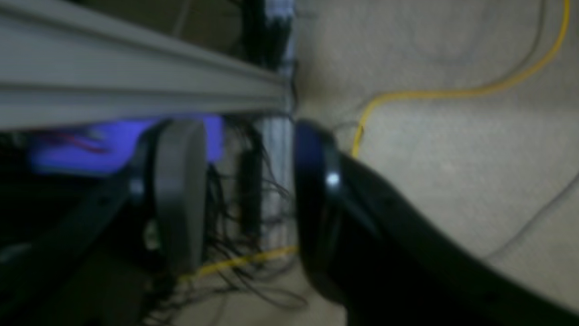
Input: please estimate depth for the grey aluminium rail at 17,76
Options: 28 inches | 10 inches | 16 inches | 6 inches
Output: 6 inches
Input: From the point at 297,111, how far is the grey aluminium rail at 17,76?
Options: 29 inches | 51 inches | 17 inches | 10 inches
Output: 29 inches
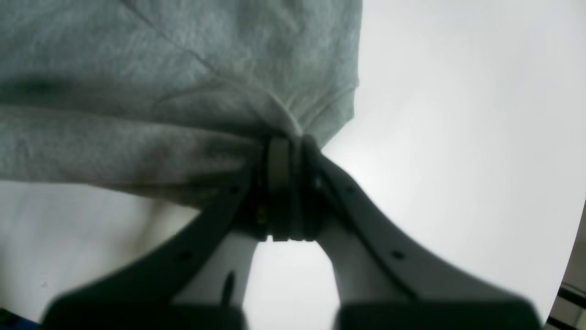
Input: please estimate depth for the point at 68,266
Options: 13 inches | 7 inches
Output: 7 inches
Input: From the point at 76,269, how far is the point at 89,197?
Options: 2 inches | 4 inches
Output: 2 inches
